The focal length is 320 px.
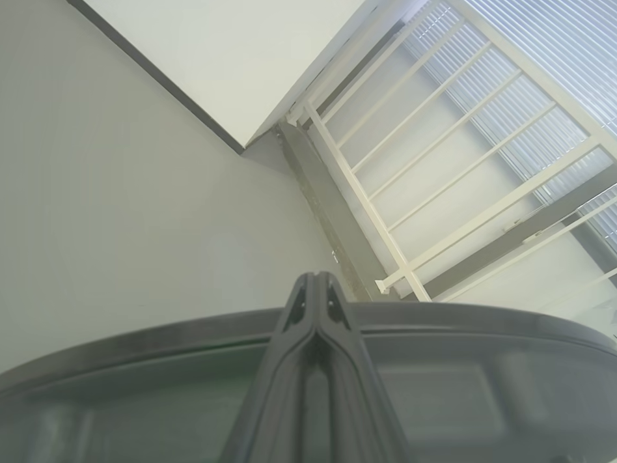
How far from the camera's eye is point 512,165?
3.194 ft

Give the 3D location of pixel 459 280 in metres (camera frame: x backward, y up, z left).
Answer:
(-1.032, -0.164, -0.502)

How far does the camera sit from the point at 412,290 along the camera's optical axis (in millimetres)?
1027

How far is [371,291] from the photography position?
1.061 m

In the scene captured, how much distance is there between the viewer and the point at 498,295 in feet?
3.195

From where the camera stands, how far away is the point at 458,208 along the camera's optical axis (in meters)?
1.053

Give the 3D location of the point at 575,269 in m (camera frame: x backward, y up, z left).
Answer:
(-0.868, -0.111, -0.774)

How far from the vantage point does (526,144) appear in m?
0.957

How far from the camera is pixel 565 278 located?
879 millimetres

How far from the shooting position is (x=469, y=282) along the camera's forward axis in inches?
40.00

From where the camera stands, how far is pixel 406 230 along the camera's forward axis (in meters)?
1.152

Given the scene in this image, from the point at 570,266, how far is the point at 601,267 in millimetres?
75

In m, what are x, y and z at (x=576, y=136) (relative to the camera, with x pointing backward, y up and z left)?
(-0.884, 0.286, -0.807)
